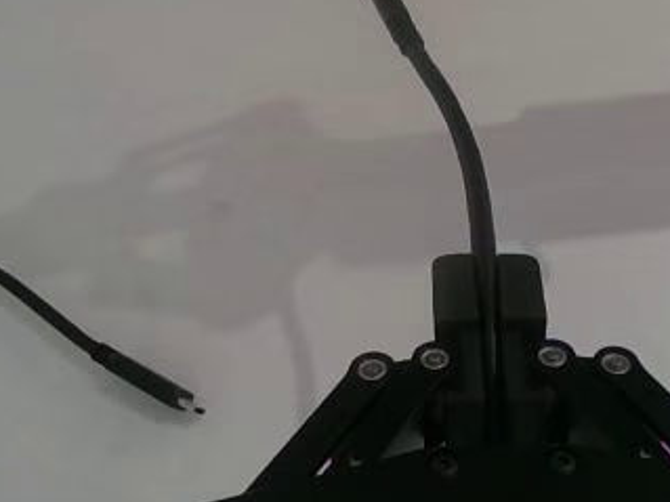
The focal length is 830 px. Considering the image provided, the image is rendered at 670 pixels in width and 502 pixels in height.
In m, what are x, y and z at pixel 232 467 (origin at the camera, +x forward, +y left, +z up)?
(0.259, 0.030, -0.064)

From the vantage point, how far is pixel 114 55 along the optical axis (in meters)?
0.380

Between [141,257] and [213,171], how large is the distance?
4.3 cm

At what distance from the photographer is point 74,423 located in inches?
10.95

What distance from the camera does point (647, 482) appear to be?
108 millimetres

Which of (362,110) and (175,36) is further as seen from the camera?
(175,36)

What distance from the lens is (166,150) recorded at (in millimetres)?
340

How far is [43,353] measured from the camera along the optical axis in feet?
0.971

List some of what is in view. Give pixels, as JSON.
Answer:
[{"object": "cable", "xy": [463, 150]}]

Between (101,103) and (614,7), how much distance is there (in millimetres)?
223

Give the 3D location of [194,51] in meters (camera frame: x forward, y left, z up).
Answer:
(0.372, 0.061, 0.088)

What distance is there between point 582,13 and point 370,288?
0.518ft

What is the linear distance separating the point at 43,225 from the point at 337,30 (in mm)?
144

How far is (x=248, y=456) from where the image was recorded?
260mm

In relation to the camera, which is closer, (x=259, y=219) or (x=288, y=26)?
(x=259, y=219)

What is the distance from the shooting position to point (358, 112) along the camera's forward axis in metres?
0.332

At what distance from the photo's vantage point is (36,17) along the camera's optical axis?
0.407 metres
